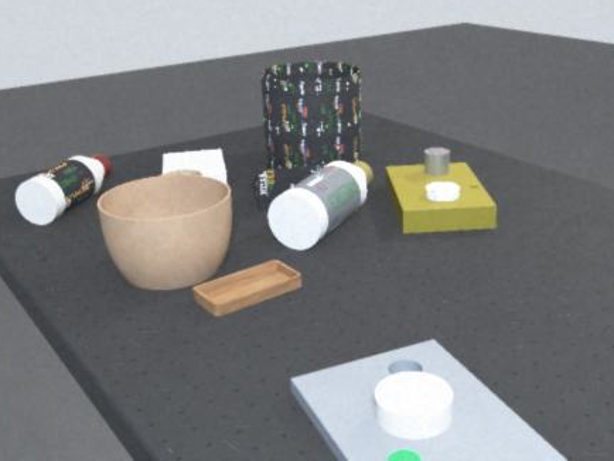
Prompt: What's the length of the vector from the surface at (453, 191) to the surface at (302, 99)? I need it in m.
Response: 0.23 metres

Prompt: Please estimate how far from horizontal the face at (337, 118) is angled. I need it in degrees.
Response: 90 degrees

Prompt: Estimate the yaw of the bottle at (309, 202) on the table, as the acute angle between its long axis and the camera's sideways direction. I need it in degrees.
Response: 62 degrees

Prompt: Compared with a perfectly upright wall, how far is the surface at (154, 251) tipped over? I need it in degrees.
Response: 7 degrees

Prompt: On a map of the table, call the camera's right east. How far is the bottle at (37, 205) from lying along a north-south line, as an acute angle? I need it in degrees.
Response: 19 degrees

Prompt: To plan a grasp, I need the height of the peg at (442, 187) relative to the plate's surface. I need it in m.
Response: 0.01 metres

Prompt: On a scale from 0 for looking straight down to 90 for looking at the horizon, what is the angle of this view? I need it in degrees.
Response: 67 degrees

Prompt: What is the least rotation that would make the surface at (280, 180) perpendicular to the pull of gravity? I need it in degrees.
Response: 90 degrees

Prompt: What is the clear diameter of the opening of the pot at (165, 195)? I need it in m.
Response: 0.11 metres

